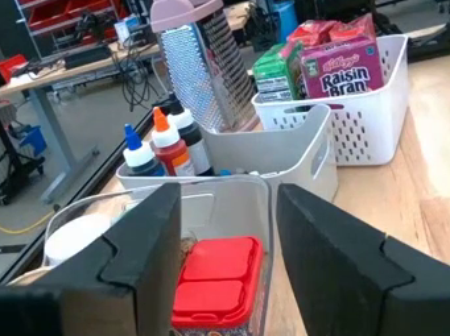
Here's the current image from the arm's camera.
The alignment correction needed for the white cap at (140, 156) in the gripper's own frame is 0.062 meters left and 0.112 meters down.
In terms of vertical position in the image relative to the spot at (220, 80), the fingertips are further down.
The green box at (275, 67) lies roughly 0.363 meters from the fingertips.
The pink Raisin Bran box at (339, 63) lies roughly 0.363 meters from the fingertips.
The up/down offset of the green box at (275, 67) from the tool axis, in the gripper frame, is 0.036 meters down.
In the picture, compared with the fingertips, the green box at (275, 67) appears higher.
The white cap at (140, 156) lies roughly 0.319 meters from the fingertips.
